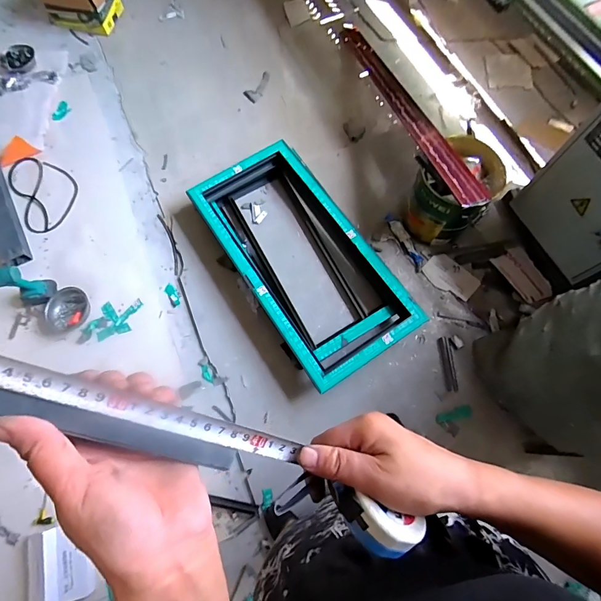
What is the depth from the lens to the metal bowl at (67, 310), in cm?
147.2
